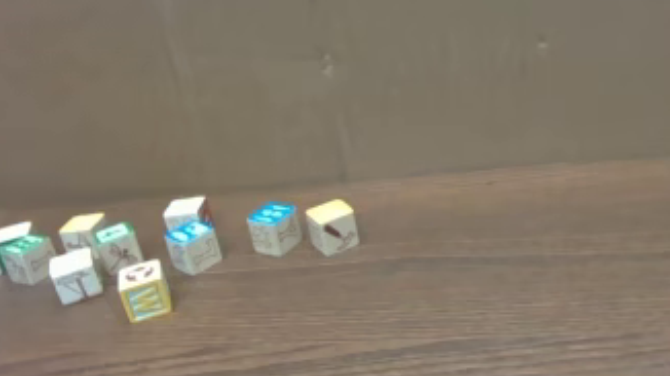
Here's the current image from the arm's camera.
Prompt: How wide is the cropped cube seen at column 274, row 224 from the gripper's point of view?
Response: 1.6in

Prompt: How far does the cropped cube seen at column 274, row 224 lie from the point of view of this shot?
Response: 20.9in

